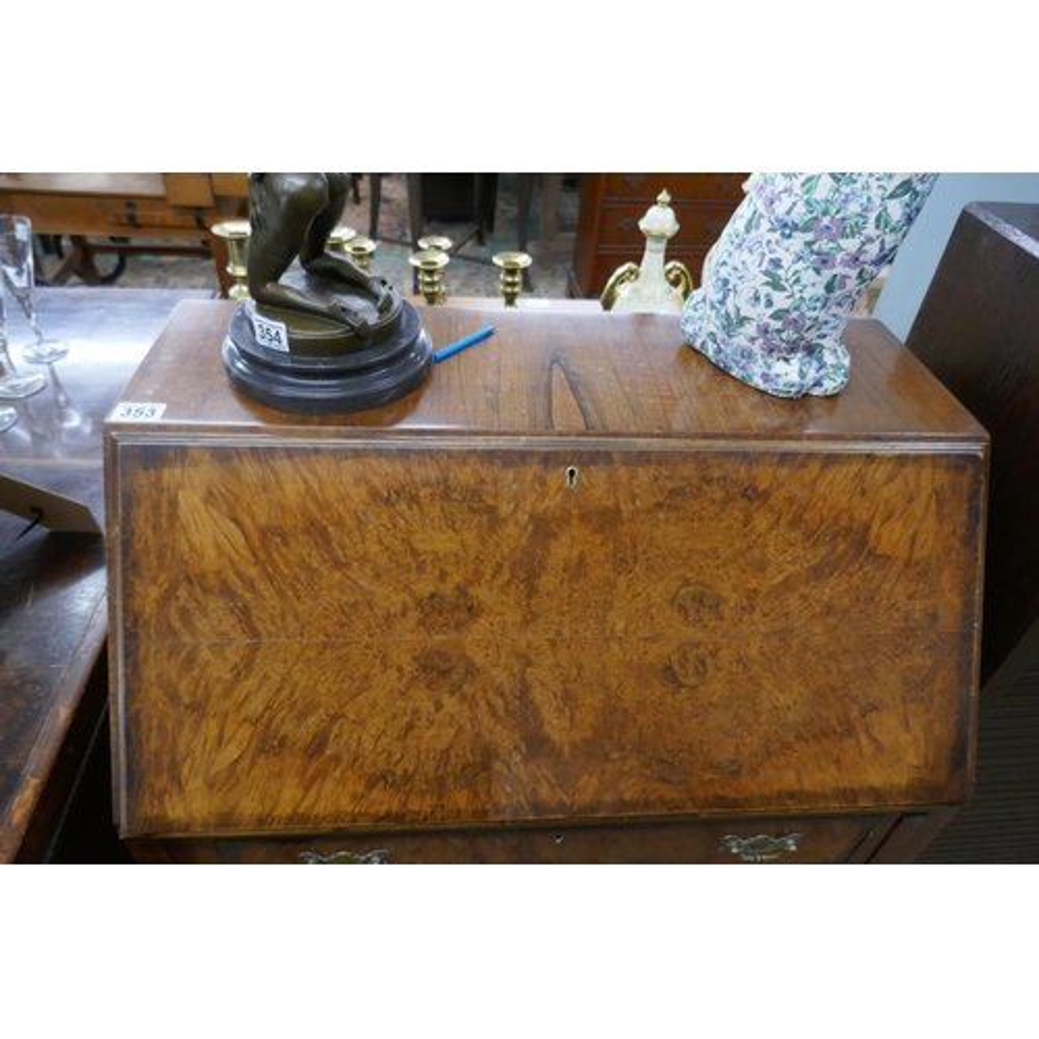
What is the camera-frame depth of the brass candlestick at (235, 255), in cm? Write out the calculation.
Edge pixels: (230, 220), (230, 298)
Real size across the line of sight ≈ 14.2 cm
Size in the image = 298 - 220 = 78 px
Focal length ≈ 780 px
Distance from the camera = focal length × real size / size in the image = 780 × 14.2 / 78 = 142.0 cm
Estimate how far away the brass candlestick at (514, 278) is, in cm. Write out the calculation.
Edge pixels: (512, 251), (512, 307)
Real size across the line of sight ≈ 10.7 cm
Size in the image = 307 - 251 = 56 px
Distance from the camera = focal length × real size / size in the image = 780 × 10.7 / 56 = 149.0 cm
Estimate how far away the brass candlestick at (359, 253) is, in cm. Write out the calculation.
Edge pixels: (363, 236), (363, 270)
Real size across the line of sight ≈ 6.4 cm
Size in the image = 270 - 236 = 34 px
Distance from the camera = focal length × real size / size in the image = 780 × 6.4 / 34 = 146.8 cm
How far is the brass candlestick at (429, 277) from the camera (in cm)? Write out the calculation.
Edge pixels: (429, 248), (429, 305)
Real size across the line of sight ≈ 10.6 cm
Size in the image = 305 - 248 = 57 px
Distance from the camera = focal length × real size / size in the image = 780 × 10.6 / 57 = 145.1 cm
